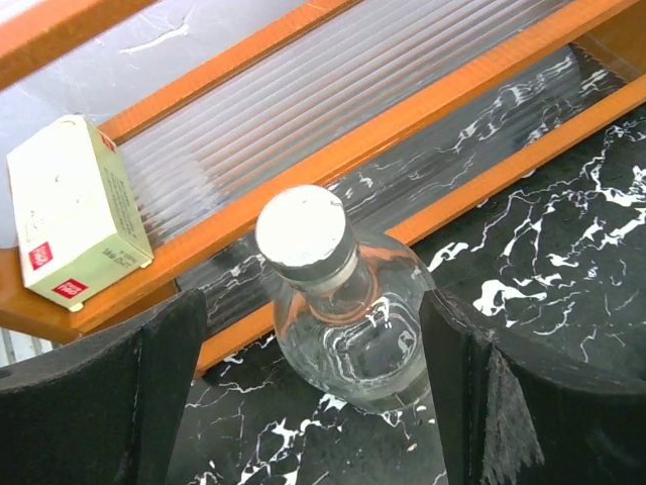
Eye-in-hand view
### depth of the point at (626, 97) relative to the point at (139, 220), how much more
roughly 10.5 centimeters

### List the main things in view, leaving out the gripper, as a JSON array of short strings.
["clear bottle with a white-topped cap", "pale box with red labels", "orange-brown wooden frame with clear panels", "black surface with white veins"]

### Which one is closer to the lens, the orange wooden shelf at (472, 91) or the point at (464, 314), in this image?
the point at (464, 314)

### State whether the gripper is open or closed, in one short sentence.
The gripper is open.

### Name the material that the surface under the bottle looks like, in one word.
Marble

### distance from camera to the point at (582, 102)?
roughly 40.1 centimeters

